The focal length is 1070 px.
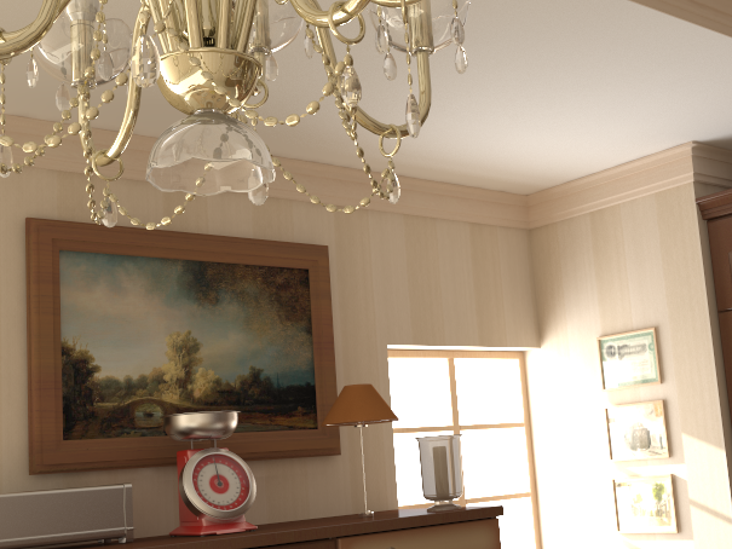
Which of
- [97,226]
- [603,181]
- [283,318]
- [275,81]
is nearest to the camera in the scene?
[275,81]

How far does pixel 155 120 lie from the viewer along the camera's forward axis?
10.1 feet

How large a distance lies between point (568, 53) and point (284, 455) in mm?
1472

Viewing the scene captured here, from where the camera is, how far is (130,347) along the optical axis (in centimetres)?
308

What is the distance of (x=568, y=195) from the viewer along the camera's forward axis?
4.05 m

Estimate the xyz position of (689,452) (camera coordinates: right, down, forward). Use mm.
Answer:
(1095, 606, 3564)

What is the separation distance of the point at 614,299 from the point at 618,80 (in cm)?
112

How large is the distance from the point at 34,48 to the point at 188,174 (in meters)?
0.26

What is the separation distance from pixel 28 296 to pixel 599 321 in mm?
2014

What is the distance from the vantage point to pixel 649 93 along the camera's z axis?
10.1ft

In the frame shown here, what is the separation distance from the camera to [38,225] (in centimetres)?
297

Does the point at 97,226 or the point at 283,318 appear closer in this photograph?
the point at 97,226

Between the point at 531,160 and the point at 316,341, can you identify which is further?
the point at 531,160

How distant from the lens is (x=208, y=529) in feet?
9.11

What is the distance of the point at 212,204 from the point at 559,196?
1.41m

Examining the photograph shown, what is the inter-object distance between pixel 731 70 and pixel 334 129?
116 centimetres

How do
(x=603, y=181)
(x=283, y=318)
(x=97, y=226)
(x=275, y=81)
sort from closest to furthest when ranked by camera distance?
(x=275, y=81) → (x=97, y=226) → (x=283, y=318) → (x=603, y=181)

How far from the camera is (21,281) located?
9.69 feet

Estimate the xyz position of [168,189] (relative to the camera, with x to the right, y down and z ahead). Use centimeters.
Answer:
(-16, -7, 88)

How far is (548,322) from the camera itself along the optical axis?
411cm

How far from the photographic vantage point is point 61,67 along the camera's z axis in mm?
1041

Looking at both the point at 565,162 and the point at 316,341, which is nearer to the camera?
the point at 316,341

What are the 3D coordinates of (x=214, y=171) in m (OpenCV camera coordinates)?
(-0.12, -0.09, 0.90)
